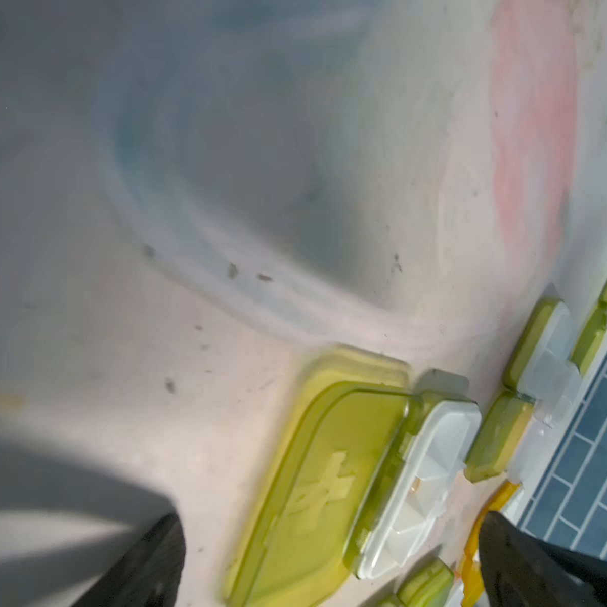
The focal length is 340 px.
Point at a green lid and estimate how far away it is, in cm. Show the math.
Position in the image: (509, 416)
Opposite edges: (477, 481), (518, 396)
Size in the image = sqrt((518 - 477)^2 + (481 - 396)^2) = 94 px
Physical size ≈ 7.6 cm
Depth = focal length * physical size / size in the image = 340 * 7.6 / 94 = 27.5 cm
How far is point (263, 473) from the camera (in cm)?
11.2
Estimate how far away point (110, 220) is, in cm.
6.1
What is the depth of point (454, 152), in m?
0.120
